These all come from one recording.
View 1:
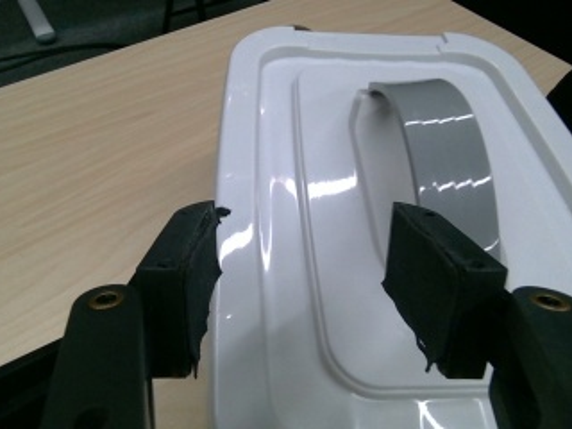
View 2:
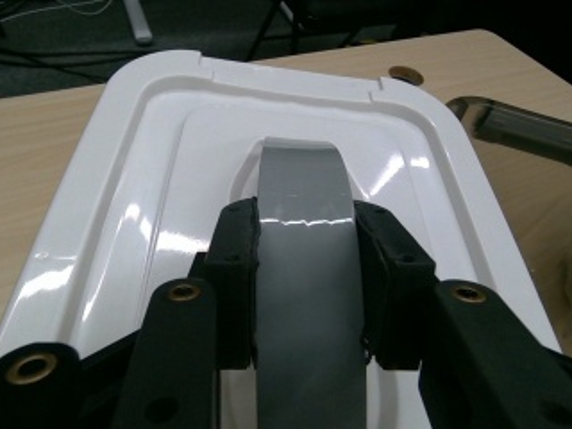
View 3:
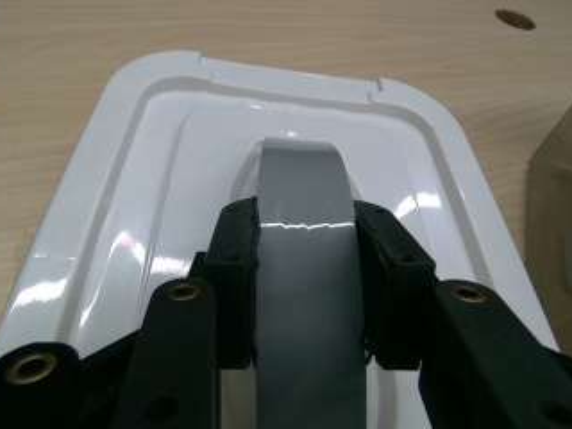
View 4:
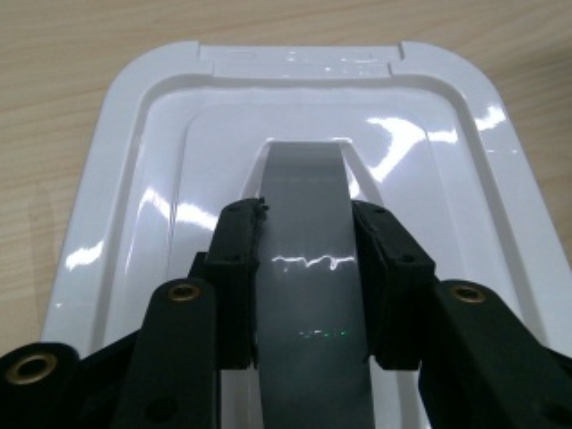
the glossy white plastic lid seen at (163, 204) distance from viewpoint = 14.7cm
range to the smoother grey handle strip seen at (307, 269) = 8.6cm
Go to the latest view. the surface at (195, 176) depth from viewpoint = 15.8cm
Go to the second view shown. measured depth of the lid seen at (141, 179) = 15.8cm
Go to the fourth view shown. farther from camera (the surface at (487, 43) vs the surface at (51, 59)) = the surface at (487, 43)
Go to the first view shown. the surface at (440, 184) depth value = 13.9cm
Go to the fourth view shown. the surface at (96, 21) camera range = 23.3cm
